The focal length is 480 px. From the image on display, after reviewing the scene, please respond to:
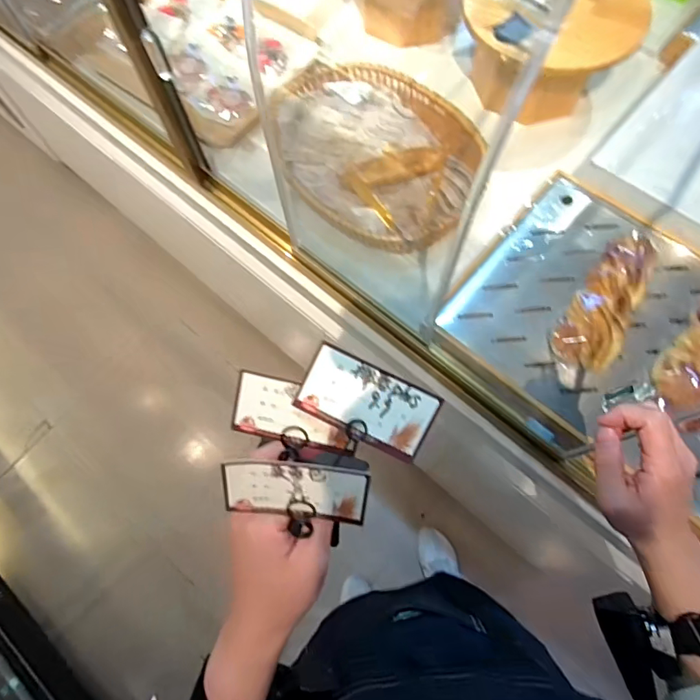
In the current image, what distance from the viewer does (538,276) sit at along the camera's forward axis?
72.6 cm

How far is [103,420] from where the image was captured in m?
1.47

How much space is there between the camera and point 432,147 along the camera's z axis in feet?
2.72

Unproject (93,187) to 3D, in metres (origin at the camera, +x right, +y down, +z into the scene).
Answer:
(-0.905, -0.572, 1.659)

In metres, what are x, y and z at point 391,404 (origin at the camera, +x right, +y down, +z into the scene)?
(0.027, 0.035, 0.318)

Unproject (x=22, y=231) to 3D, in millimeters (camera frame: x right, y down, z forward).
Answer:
(-1137, -410, 1629)

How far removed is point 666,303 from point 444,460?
66.8 centimetres

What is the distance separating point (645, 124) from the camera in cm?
75.7

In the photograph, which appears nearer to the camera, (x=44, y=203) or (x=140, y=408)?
(x=140, y=408)

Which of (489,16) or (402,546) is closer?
(489,16)

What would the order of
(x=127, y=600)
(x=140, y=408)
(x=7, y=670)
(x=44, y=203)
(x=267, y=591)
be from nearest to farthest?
(x=267, y=591) < (x=7, y=670) < (x=127, y=600) < (x=140, y=408) < (x=44, y=203)

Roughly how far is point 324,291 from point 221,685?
55.8 cm

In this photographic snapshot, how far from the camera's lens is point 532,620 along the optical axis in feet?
3.82

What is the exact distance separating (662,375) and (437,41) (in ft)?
2.45

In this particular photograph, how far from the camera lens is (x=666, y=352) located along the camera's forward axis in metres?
0.66

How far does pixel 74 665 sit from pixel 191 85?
1403mm

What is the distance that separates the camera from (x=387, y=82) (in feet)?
2.78

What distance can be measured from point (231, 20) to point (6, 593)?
1.39 m

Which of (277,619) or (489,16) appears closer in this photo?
(277,619)

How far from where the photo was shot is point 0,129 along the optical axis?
160.6 centimetres

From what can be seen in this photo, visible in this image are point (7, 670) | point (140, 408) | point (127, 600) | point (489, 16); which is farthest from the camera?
point (140, 408)

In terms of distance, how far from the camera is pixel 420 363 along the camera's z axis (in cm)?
72.8

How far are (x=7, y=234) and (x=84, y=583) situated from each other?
1.18 metres
